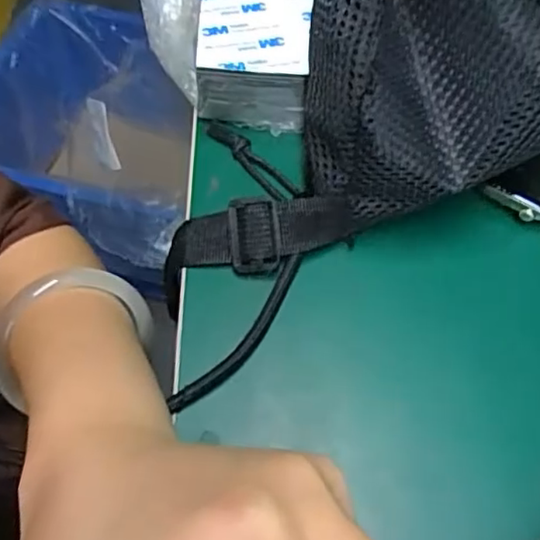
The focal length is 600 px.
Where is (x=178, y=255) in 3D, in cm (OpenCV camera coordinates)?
(-4.0, -0.7, 26.4)

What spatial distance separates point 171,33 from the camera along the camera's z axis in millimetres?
315

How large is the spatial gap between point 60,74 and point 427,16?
3.194 feet

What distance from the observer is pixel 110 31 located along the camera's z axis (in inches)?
43.23

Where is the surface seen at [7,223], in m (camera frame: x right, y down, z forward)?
(-0.118, -0.022, 0.274)

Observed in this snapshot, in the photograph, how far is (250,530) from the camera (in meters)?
0.107

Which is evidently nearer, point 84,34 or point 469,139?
point 469,139

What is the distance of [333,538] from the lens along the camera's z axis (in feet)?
0.382

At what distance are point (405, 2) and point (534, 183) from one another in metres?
0.121

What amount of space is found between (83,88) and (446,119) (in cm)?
96.2

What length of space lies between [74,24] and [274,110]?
96.0cm

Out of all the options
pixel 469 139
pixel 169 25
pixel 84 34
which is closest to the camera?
pixel 469 139

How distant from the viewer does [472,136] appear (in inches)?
9.05

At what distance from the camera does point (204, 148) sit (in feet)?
1.016

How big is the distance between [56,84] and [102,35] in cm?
14.6

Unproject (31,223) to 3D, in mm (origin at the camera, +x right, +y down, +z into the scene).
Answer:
(-110, -23, 280)

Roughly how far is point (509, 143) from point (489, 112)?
0.55 inches

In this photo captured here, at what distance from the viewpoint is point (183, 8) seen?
317 millimetres

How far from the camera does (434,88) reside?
0.228 meters

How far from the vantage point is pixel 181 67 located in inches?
12.23

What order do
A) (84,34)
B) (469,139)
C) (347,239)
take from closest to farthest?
1. (469,139)
2. (347,239)
3. (84,34)

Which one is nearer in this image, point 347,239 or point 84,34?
point 347,239
